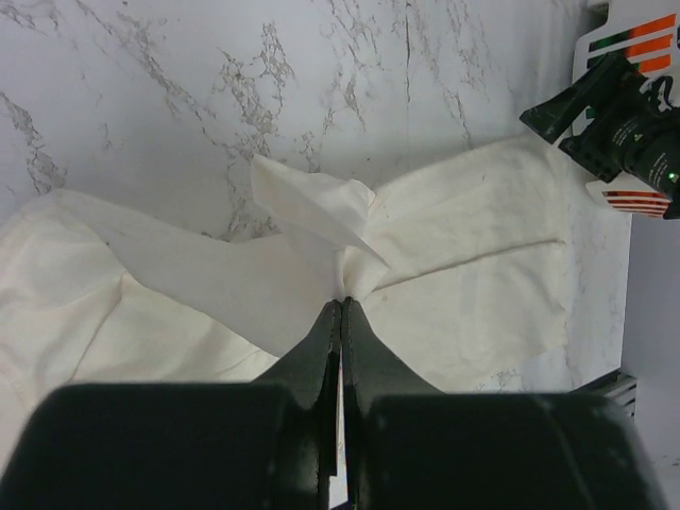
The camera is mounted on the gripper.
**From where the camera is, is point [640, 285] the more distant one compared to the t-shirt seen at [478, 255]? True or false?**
true

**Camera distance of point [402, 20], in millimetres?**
424 millimetres

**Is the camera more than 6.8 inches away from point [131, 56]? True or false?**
true

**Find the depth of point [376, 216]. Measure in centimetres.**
43.0 centimetres

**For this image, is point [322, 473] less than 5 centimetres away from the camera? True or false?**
false

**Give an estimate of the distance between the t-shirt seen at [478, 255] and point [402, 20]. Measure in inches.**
11.1 inches

